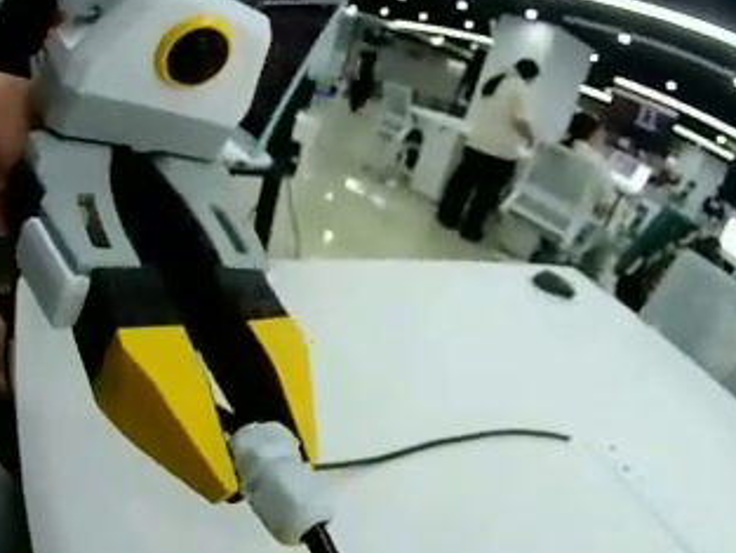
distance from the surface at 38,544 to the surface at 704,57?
It's about 619.1 centimeters.
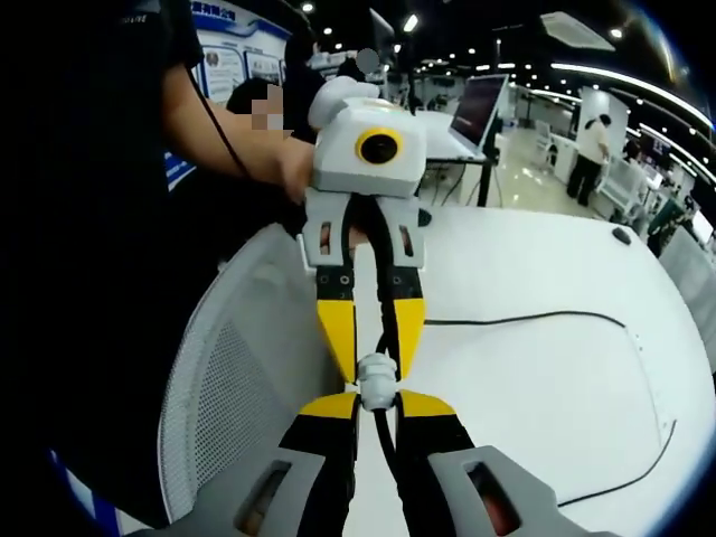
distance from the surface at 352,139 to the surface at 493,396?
It's about 32.1 centimeters.
